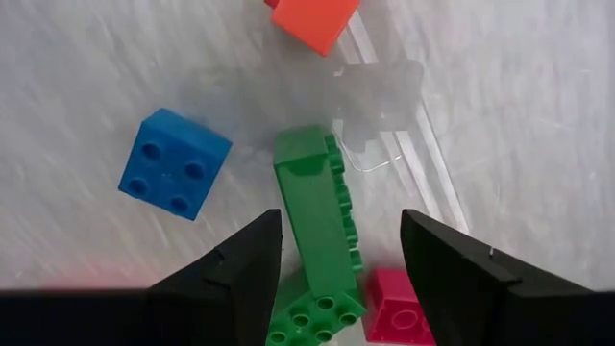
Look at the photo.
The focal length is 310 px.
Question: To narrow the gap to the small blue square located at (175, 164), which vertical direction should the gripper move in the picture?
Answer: up

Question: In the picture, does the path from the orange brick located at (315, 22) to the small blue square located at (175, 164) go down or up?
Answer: down

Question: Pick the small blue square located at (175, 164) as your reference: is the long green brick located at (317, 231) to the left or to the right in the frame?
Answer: right

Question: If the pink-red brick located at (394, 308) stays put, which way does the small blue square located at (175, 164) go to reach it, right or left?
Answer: right

